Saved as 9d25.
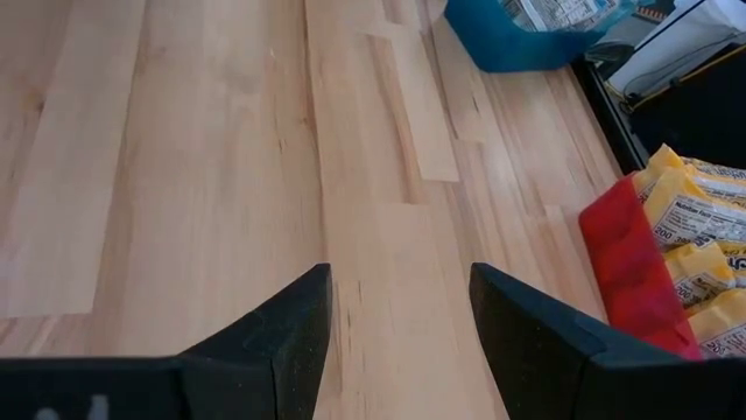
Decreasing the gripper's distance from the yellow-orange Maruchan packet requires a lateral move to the right.
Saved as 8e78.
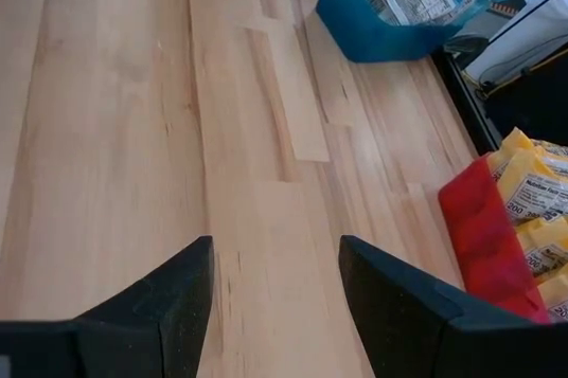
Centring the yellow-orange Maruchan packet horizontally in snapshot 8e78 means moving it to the left.
